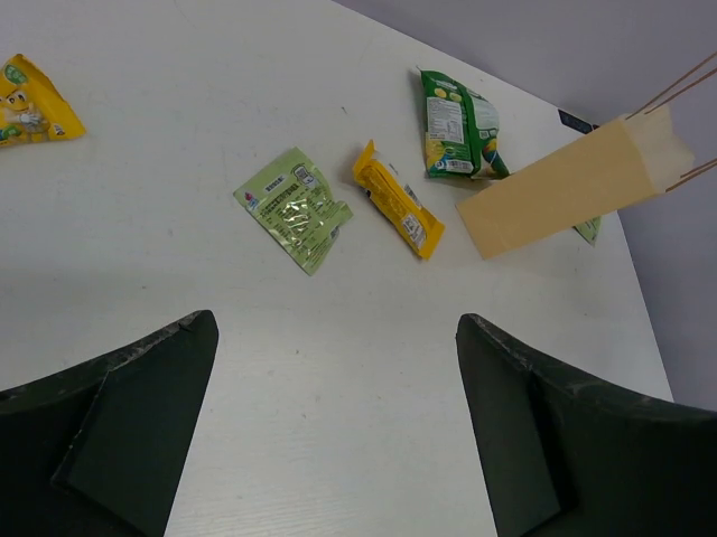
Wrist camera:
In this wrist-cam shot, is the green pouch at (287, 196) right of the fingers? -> No
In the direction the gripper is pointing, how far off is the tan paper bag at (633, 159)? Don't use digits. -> Twenty-six centimetres
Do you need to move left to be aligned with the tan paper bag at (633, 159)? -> No
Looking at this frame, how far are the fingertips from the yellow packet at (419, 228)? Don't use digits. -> Thirty-seven centimetres
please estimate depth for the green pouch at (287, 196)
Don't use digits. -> Forty-three centimetres
